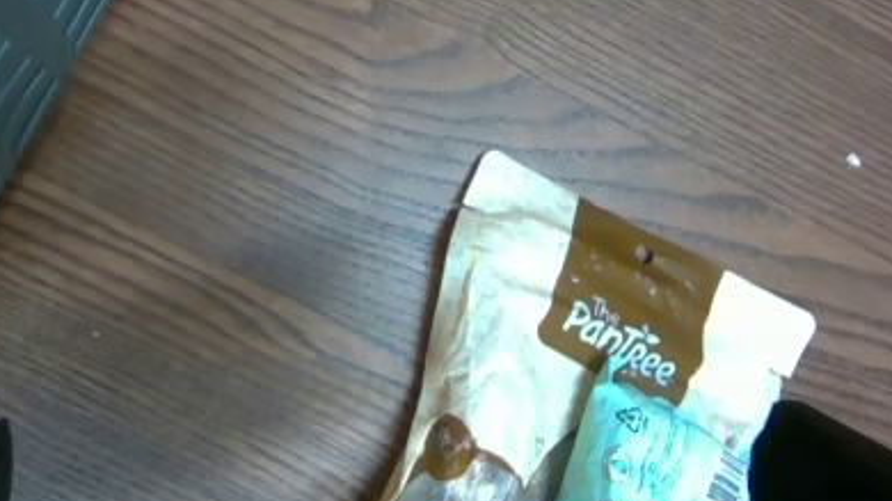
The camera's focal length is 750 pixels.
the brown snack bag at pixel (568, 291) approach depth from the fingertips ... 6.4 inches
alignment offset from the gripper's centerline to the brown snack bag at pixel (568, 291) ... 3.2 inches to the right, 3.5 inches down
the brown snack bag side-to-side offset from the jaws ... 3.2 inches to the right
